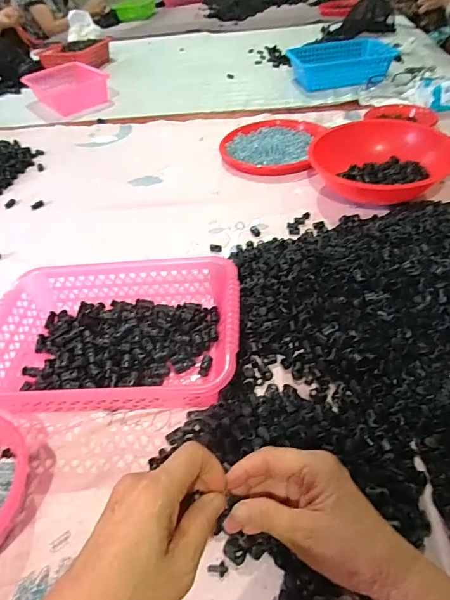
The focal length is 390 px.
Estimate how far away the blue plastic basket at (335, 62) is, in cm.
124.8
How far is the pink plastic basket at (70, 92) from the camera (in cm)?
134.6
